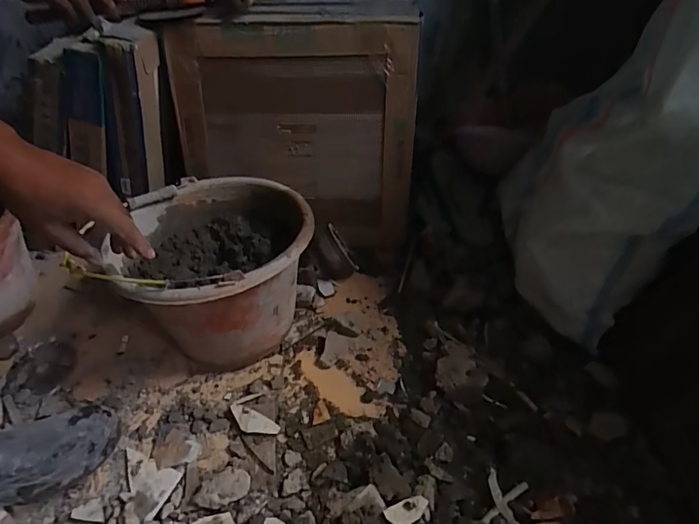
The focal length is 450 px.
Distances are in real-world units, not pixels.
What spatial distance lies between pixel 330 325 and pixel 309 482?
255 mm

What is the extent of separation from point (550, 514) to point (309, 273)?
0.507 metres

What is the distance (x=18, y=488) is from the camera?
0.509 metres

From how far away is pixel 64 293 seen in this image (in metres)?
0.839

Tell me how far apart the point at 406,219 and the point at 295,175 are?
22.9cm

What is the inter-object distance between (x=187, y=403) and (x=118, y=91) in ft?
1.637

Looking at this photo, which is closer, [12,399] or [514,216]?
[12,399]

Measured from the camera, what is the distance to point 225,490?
21.22 inches

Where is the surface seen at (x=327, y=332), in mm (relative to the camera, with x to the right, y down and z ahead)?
(-36, 117, 734)

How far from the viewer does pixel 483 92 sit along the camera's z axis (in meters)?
1.054

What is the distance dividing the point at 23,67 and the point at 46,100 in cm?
54.5

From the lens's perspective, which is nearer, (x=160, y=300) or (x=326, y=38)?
(x=160, y=300)

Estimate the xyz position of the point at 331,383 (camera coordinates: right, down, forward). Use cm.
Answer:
(-2.7, 18.3, 67.5)

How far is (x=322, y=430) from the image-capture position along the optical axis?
611 mm

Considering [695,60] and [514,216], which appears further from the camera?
[514,216]

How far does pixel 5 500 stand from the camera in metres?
0.509

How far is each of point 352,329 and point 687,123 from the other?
51.0 cm

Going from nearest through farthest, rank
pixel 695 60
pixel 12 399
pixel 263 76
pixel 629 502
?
pixel 695 60 → pixel 629 502 → pixel 12 399 → pixel 263 76

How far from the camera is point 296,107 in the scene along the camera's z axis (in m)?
0.797

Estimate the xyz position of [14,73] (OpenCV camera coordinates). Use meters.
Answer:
(-0.817, -0.459, 1.089)

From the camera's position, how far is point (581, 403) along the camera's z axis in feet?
1.965

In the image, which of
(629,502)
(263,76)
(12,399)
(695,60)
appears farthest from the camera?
(263,76)

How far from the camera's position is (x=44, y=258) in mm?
918
